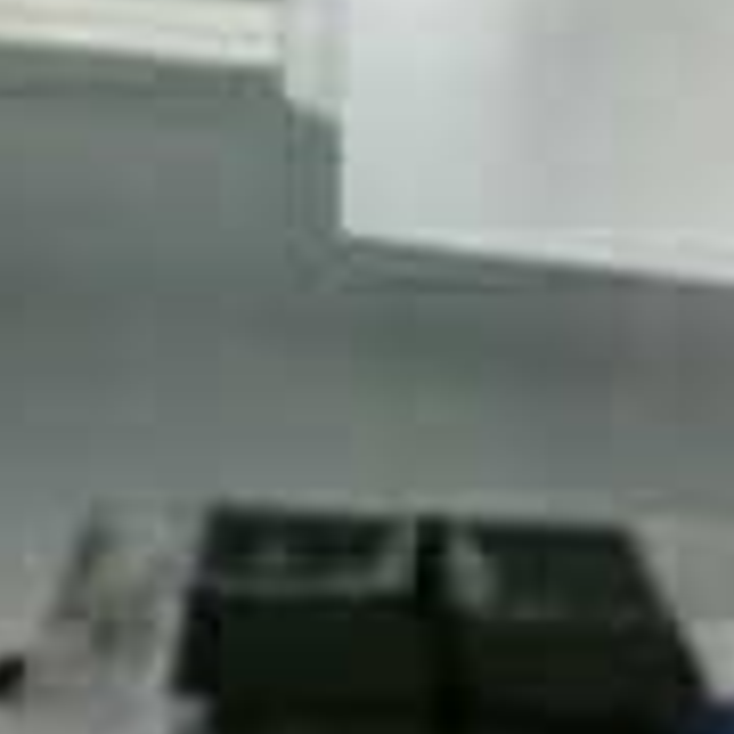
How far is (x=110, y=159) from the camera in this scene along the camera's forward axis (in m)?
0.140

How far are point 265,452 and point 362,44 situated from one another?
0.060 metres

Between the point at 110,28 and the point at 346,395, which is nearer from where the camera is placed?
the point at 110,28

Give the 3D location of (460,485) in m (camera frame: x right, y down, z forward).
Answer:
(0.012, 0.015, 0.157)

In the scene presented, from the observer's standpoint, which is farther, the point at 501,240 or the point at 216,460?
the point at 216,460

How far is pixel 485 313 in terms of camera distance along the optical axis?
0.147 meters

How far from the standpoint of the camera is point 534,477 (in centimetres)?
15.6

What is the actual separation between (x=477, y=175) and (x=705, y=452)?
2.27 inches

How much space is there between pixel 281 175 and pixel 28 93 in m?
0.029

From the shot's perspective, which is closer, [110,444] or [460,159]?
[460,159]

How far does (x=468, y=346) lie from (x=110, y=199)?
4.5 cm

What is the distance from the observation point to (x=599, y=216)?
4.51 inches

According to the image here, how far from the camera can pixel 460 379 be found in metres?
0.150

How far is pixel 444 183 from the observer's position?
0.115 m

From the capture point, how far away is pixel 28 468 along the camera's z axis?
15.8cm

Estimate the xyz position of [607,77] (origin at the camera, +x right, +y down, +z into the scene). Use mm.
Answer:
(21, -25, 110)

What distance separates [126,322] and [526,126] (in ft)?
0.193

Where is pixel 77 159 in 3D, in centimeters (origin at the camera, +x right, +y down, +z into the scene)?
(-3.3, -2.3, 14.1)

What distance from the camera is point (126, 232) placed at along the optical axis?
0.472 feet

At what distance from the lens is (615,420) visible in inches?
5.98
